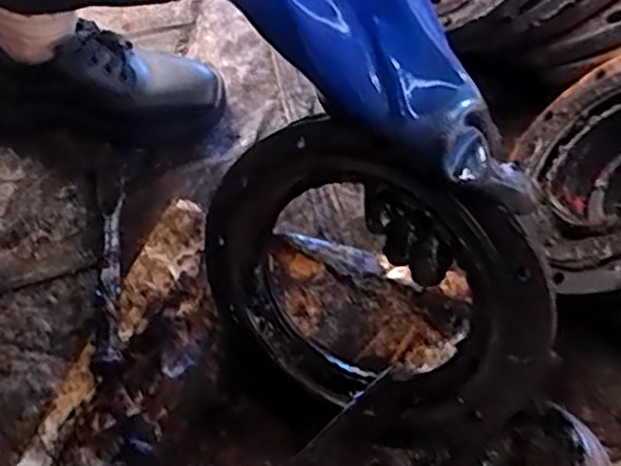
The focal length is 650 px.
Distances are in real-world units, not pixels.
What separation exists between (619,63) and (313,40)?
1.249 feet

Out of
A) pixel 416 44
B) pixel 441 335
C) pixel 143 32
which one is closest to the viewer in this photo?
pixel 416 44

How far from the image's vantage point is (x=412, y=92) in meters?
0.360

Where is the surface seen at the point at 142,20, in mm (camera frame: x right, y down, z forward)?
(-192, -243, 710)

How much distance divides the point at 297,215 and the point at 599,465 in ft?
1.060

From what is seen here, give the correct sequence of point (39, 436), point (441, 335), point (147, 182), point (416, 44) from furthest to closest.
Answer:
point (147, 182), point (441, 335), point (39, 436), point (416, 44)

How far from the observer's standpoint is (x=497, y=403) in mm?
444

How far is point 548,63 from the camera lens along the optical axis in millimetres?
668

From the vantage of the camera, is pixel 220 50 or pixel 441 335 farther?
pixel 220 50

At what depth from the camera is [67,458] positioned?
0.468 meters

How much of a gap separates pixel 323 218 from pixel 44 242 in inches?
10.13

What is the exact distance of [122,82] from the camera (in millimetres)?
583

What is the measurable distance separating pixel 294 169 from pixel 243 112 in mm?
251

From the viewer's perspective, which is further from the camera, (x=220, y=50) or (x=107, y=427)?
(x=220, y=50)

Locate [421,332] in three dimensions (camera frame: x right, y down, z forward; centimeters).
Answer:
(8.7, 7.9, 54.9)

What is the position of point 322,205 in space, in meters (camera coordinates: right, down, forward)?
(0.009, -0.028, 0.629)

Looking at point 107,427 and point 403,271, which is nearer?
point 107,427

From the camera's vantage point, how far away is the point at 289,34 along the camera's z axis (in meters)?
0.356

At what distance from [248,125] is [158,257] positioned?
18.1 cm

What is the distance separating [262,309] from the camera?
1.675 ft

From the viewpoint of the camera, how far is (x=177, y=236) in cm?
57.3

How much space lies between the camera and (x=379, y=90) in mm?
363

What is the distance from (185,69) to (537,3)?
0.344 m
